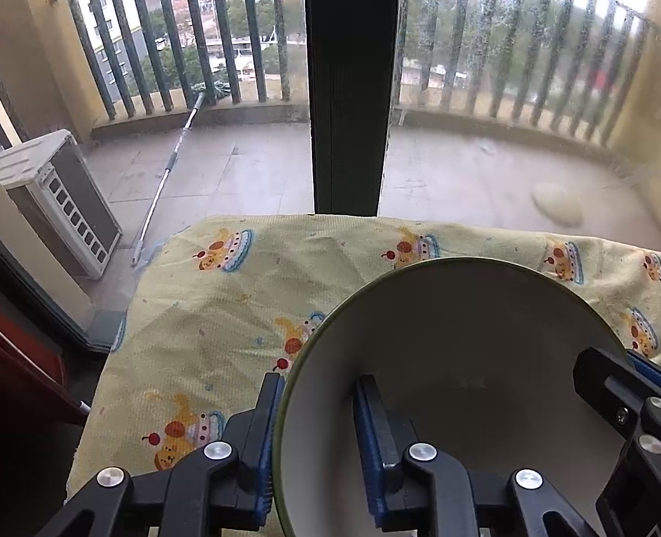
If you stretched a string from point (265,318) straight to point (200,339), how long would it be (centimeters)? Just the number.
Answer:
3.6
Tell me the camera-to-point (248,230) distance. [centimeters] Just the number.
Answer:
21.9
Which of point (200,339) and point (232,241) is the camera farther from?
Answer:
point (232,241)
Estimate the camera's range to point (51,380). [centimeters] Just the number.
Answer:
59.3
